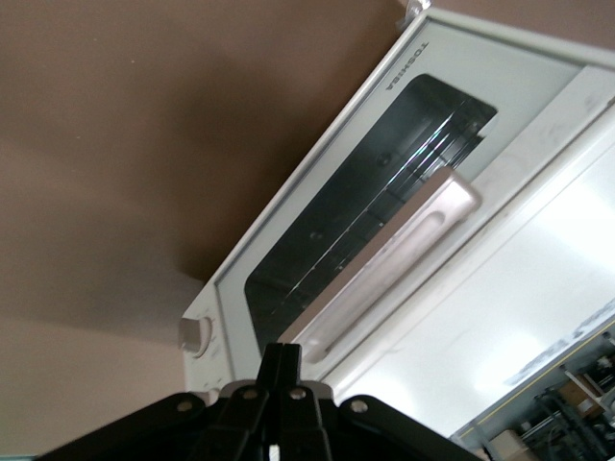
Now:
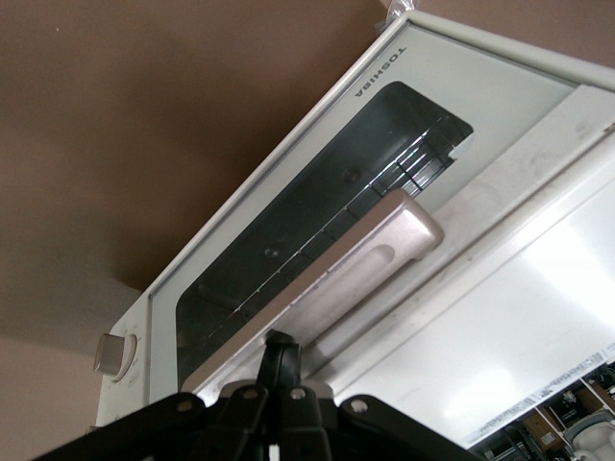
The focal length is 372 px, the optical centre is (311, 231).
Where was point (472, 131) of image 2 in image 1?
[496, 112]
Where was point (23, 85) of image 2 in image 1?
[106, 112]
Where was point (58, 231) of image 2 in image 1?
[133, 234]
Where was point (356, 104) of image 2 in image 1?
[387, 96]
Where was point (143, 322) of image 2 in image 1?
[214, 305]
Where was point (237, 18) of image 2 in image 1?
[277, 32]
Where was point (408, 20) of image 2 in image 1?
[428, 17]
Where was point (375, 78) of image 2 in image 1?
[403, 72]
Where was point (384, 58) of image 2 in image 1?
[409, 53]
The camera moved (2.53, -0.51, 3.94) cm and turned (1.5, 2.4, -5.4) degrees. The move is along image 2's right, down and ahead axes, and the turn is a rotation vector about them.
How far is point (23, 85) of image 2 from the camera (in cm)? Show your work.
Same point in image 1: (106, 112)
Lens distortion: small
Without the rotation = (106, 112) rotated by (-1.5, -2.4, 5.4) degrees = (99, 100)
Parallax in x = 99 - 23 = 76 px
Pixels from centre = 99 - 311 = -212 px
Depth = (focal length × move right - pixels from centre × move ahead) / parallax = (372 × 2.53 - (-212) × 3.94) / 76 = (941.16 - (-835.28)) / 76 = 1776.44 / 76 = 23.4 cm
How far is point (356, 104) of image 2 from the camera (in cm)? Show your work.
Same point in image 1: (387, 96)
Lens distortion: small
Without the rotation = (387, 96) rotated by (-1.5, -2.4, 5.4) degrees = (382, 115)
Parallax in x = 382 - 356 = 26 px
Pixels from centre = 382 - 311 = 71 px
Depth = (focal length × move right - pixels from centre × move ahead) / parallax = (372 × 2.53 - 71 × 3.94) / 26 = (941.16 - 279.74) / 26 = 661.42 / 26 = 25.4 cm
